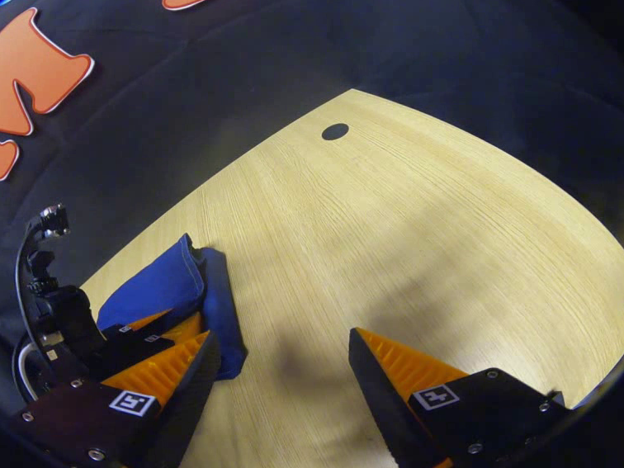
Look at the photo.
**Check whether the distance from the camera to the tabletop at (x=405, y=233) is below 700 millimetres. Write 1 for yes and 0 for no.**
1

**From the camera, how far is the surface at (x=200, y=200)? A rough figure will do. Spell it out.**
five hundred thirty-two millimetres

**I need to know: is the surface at (x=347, y=310) nearer the camera than the surface at (x=276, y=30) is? Write 1 for yes and 0 for no.**
1

**From the camera, how far is the surface at (x=429, y=206)? A rough figure will do. Spell it out.**
two hundred ninety-three millimetres

**Which is closer to where the photo was taken from, the surface at (x=456, y=243) or the surface at (x=348, y=145)?**
the surface at (x=456, y=243)

**Please tell me the depth of the surface at (x=475, y=331) as seen from the camera. A rough figure will do. Spell it out.**
one hundred ninety-five millimetres

